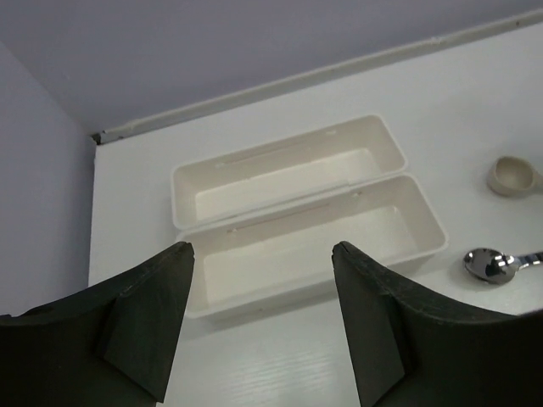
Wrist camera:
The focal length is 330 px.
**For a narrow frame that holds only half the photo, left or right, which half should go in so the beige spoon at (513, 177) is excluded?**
Left.

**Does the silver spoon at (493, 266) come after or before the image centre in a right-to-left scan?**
Before.

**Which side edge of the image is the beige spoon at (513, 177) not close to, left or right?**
Left.

